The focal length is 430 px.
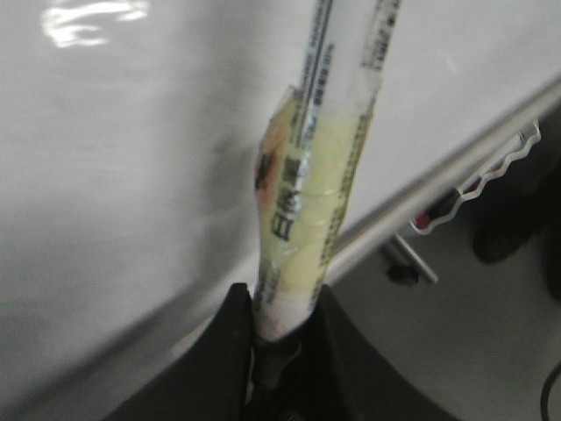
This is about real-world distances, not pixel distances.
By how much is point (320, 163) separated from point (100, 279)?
0.268 feet

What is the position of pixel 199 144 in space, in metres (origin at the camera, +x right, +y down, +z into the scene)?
(-0.026, -0.015, 0.135)

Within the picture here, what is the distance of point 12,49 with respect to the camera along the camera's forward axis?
9.6 centimetres

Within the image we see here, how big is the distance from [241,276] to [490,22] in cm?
16.7

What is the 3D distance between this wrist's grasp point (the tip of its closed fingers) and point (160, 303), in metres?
0.053

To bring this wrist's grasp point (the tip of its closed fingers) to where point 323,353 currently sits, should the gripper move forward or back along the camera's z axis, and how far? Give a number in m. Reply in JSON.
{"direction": "back", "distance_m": 0.031}

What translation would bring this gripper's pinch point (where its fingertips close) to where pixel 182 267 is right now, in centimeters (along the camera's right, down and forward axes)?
(-3.4, -0.7, 3.3)

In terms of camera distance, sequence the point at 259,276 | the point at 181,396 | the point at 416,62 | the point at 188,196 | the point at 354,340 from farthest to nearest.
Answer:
the point at 416,62
the point at 188,196
the point at 259,276
the point at 354,340
the point at 181,396

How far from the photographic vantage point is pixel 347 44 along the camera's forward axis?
0.274ft

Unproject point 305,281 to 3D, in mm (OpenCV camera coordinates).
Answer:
(6, 21, 100)

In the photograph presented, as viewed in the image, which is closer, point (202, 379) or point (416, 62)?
point (202, 379)

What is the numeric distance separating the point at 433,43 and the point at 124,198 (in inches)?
5.64

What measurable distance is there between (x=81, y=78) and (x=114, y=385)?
0.104 meters

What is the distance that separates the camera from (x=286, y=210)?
0.096m

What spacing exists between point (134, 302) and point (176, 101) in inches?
2.64

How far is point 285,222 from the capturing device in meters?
0.096

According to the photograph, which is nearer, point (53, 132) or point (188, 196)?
point (53, 132)

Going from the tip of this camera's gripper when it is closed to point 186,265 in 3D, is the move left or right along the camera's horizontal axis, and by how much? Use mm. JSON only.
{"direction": "left", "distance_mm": 32}

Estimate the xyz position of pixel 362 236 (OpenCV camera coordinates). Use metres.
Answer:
(0.038, 0.020, 0.201)

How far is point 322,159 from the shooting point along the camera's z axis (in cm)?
9.0

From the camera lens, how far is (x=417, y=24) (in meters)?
0.177

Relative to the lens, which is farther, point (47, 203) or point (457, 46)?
point (457, 46)

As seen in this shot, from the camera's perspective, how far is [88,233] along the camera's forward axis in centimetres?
12.4

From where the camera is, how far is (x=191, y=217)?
0.144 meters

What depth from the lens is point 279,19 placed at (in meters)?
0.135

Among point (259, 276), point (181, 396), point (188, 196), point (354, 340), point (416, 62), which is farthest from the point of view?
point (416, 62)

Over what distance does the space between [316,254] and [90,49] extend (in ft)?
0.240
